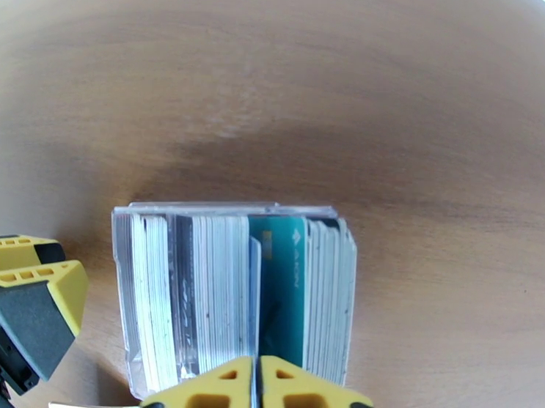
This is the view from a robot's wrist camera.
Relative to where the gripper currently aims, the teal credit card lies 0cm to the right and 3cm up.
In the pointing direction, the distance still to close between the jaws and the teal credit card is 3cm.
